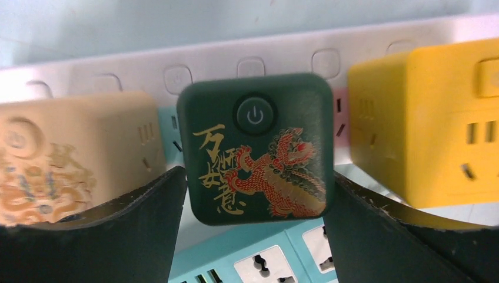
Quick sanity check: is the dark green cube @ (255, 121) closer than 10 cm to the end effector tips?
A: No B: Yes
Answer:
B
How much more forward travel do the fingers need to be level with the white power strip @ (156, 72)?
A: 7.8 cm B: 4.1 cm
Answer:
B
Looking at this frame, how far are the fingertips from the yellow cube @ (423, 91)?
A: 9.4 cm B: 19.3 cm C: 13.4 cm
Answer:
A
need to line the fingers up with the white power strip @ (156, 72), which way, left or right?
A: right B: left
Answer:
B
